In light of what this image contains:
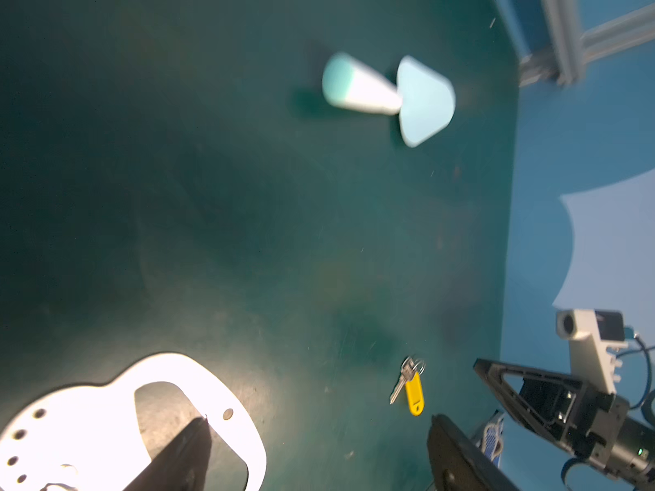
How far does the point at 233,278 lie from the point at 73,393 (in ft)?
0.288

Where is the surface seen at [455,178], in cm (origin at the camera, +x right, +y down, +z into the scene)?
(17.8, -8.4, 40.3)

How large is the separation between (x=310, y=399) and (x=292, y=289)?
3.39 inches

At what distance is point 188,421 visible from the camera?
14.6 cm

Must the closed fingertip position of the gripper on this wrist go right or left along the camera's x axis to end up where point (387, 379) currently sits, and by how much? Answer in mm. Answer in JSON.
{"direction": "right", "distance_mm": 69}

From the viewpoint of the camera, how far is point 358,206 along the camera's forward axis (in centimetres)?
25.2

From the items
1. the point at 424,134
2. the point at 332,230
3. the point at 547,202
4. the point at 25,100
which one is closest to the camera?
the point at 25,100

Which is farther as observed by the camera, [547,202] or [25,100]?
[547,202]

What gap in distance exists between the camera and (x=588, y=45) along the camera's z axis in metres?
0.564

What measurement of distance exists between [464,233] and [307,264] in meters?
0.315

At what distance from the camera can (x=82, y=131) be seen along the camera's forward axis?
0.121 metres

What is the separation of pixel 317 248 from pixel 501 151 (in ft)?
1.640

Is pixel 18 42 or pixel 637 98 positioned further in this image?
pixel 637 98

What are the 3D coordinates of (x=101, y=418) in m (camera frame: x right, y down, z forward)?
(-0.107, 0.076, 0.118)

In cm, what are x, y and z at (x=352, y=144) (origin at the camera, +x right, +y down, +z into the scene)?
(2.0, -7.9, 24.7)

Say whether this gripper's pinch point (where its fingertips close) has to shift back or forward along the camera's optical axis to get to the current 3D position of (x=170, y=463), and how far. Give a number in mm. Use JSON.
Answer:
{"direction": "back", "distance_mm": 22}

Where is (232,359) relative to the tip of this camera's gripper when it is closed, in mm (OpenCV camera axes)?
(-56, 7, 77)

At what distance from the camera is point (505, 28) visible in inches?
20.89

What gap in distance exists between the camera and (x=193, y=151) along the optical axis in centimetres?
15.3

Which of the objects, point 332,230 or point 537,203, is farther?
point 537,203

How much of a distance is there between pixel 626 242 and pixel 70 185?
0.769m

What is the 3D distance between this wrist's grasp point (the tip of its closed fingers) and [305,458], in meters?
0.156

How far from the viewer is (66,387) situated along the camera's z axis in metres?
0.111

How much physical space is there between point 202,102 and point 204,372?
0.143m

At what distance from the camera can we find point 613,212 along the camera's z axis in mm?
541

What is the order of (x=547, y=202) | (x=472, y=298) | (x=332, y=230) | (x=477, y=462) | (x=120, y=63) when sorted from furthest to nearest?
1. (x=547, y=202)
2. (x=472, y=298)
3. (x=332, y=230)
4. (x=120, y=63)
5. (x=477, y=462)

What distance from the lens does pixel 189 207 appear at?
151 millimetres
